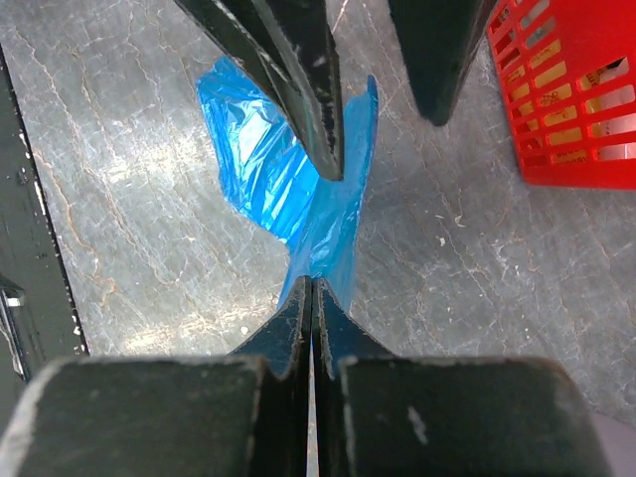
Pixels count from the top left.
Query: Pixel x=66, y=319 — depth? No need to be exact. Spell it out.
Result: fourteen inches
Query: When you look at this picture and think about how far things are from the camera, which would you say is nearer, pixel x=100, y=84 or pixel x=297, y=36?
Result: pixel x=297, y=36
Query: What's the distance from my viewpoint to pixel x=312, y=188? No need to be exact. Spell it out.
Result: thirteen inches
Query: Estimate the true distance between pixel x=312, y=188 and pixel x=206, y=37. No need to be exact. Spell it out.
Result: seven inches
Query: Guess how far pixel x=60, y=201 is from the lens. No need to be exact. Spell it out.
Result: fourteen inches
Query: Depth estimate for pixel x=206, y=37, please. No need to be exact. Spell it out.
Result: fourteen inches
Query: How far does pixel x=201, y=202 lie from the point of view of this shot? No need to be exact. Spell it out.
Result: fourteen inches
